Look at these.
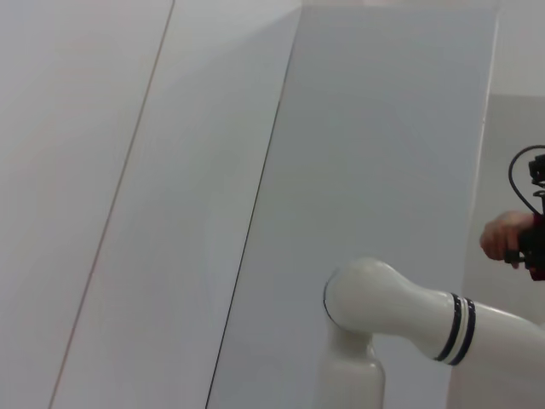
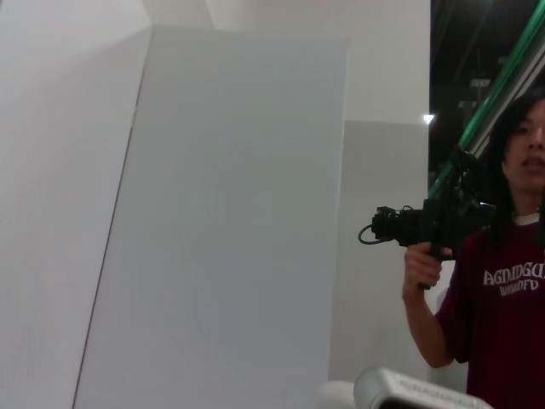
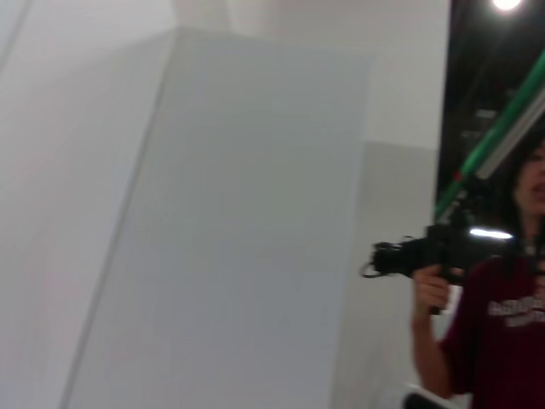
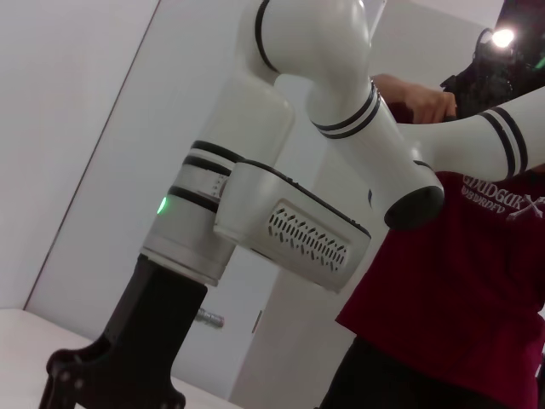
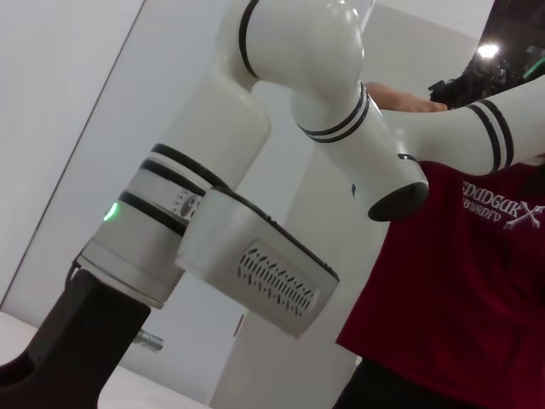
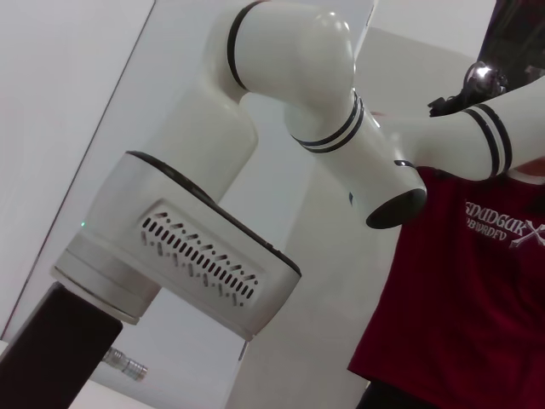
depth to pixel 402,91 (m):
2.04
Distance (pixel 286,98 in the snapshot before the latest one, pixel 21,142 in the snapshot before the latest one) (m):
0.45
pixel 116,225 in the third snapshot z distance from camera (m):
0.86
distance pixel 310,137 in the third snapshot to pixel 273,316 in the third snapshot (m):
0.33
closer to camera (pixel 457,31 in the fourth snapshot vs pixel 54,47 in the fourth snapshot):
pixel 54,47 in the fourth snapshot
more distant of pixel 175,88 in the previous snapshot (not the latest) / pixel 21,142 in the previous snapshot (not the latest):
pixel 175,88 in the previous snapshot (not the latest)
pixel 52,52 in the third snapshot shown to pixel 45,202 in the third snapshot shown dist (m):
0.18
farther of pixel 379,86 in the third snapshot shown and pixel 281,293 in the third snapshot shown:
pixel 379,86 in the third snapshot shown
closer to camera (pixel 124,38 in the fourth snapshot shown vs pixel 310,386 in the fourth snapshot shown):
pixel 124,38 in the fourth snapshot shown
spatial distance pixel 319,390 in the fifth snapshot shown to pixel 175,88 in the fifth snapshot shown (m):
1.30
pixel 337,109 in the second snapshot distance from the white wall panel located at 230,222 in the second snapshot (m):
0.30
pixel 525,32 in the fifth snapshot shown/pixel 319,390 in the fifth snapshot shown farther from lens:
pixel 525,32 in the fifth snapshot shown
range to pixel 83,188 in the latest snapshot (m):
0.93
